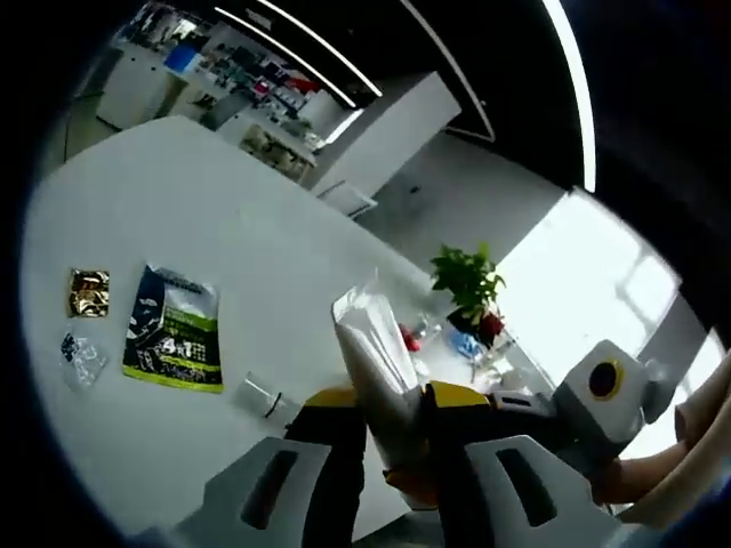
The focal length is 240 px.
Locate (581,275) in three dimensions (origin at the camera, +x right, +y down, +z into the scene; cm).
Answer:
(188.8, -4.4, 181.3)

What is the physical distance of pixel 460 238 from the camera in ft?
8.968

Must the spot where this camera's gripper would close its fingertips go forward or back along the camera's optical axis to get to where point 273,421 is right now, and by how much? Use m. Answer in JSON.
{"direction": "forward", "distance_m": 0.080}

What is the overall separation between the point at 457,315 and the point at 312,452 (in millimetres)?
1159

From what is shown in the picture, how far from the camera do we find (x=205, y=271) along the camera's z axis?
274 millimetres

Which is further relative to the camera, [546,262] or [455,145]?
[455,145]

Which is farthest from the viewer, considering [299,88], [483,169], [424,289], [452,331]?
[299,88]

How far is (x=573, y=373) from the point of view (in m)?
0.129

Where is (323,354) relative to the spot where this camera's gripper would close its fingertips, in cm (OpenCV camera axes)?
(-10.0, 6.6, 23.4)

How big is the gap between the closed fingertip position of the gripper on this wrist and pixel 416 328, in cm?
18.9

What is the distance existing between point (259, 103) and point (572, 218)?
5.744m

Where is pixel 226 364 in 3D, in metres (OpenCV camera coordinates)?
(-0.181, 0.094, 0.212)

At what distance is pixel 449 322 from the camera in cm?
115.4

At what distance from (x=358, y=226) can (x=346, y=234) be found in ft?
1.005

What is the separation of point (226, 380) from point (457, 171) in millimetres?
3447

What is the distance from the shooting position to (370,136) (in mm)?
2400

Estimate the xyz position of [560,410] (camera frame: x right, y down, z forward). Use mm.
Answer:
(127, 97, 126)

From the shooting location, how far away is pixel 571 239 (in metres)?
1.957

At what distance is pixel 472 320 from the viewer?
3.437ft

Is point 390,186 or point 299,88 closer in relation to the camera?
point 390,186

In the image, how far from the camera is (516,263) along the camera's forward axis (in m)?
2.281

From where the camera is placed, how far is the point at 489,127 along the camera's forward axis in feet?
8.261

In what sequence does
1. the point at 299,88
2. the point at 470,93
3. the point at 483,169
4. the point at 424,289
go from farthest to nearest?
the point at 299,88 → the point at 483,169 → the point at 470,93 → the point at 424,289

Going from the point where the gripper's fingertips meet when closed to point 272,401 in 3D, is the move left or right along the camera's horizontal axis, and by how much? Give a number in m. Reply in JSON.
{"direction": "left", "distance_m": 0.116}

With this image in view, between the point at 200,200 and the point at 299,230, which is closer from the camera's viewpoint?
the point at 200,200

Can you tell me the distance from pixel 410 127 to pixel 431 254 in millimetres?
1602

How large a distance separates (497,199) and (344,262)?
8.289 ft
